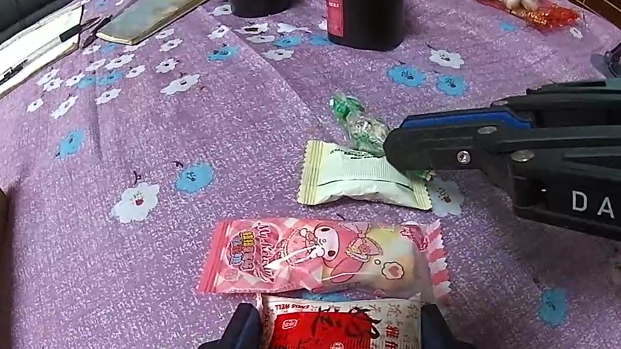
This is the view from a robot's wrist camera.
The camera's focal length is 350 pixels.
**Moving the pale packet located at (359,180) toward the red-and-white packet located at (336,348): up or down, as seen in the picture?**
down

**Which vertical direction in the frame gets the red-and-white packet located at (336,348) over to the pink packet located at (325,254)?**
up

